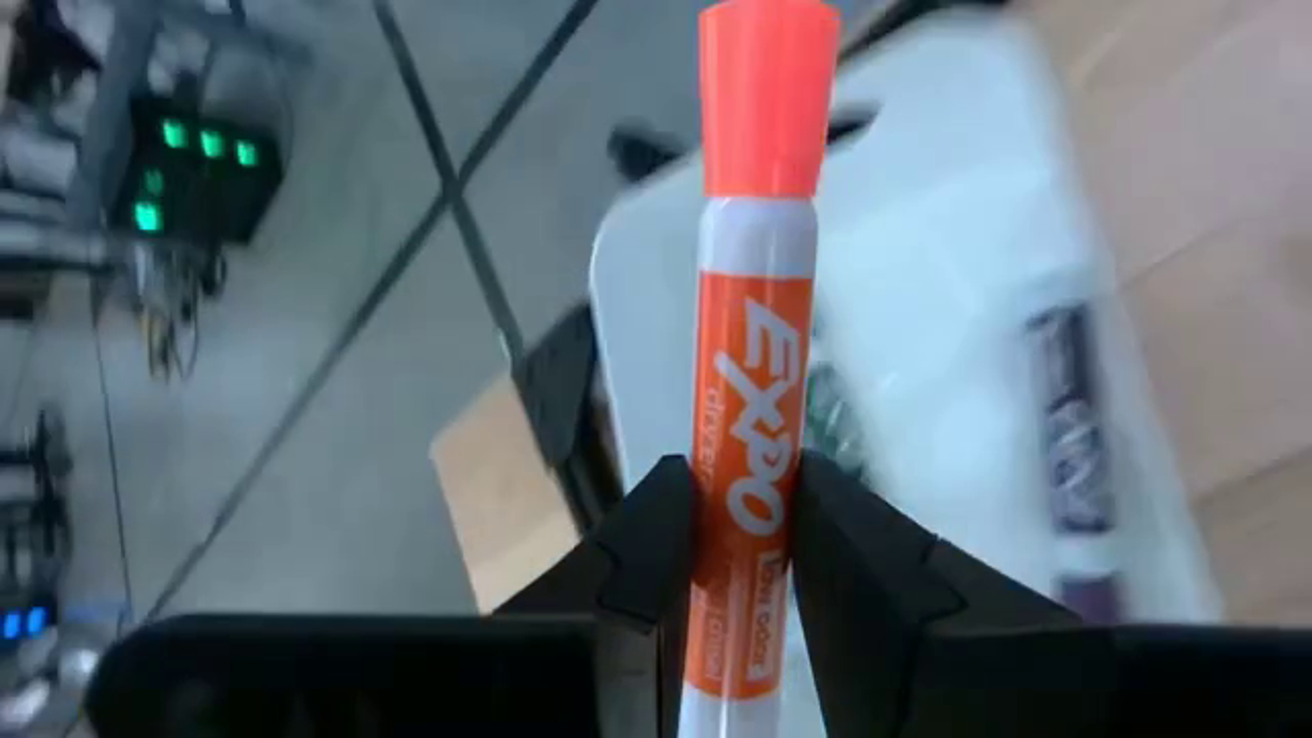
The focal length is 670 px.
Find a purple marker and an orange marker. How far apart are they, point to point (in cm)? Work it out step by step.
Purple marker: pixel (1058, 331), depth ~ 20.6 cm
Orange marker: pixel (767, 37), depth ~ 8.2 cm
Gap in the image plane ~ 11.5 cm
Depth gap = 20.6 - 8.2 = 12.4 cm
Total distance = sqrt(gap in the image plane**2 + depth gap**2) = sqrt(11.5**2 + 12.4**2) = 16.9 cm
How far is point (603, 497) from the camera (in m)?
0.312
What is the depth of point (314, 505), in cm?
241.5
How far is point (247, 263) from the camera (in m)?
3.029
